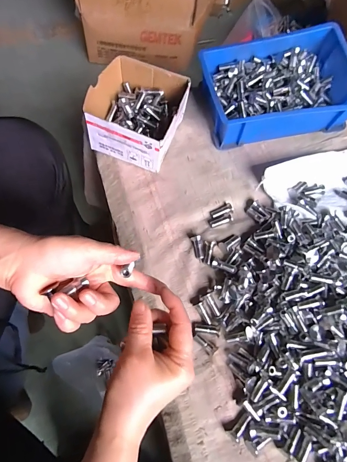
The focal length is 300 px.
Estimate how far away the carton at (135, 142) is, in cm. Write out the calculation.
Edge pixels: (147, 63), (113, 158)
Real size ≈ 16.9 cm
Apparent size = √((147 − 113)² + (158 − 63)²) = 101 px
Depth = focal length × real size ÷ apparent size = 300 × 16.9 ÷ 101 = 50.2 cm
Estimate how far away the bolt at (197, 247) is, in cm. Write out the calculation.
Edge pixels: (195, 235), (202, 260)
Real size ≈ 4.0 cm
Apparent size = √((202 − 195)² + (260 − 235)²) = 26 px
Depth = focal length × real size ÷ apparent size = 300 × 4.0 ÷ 26 = 46.2 cm
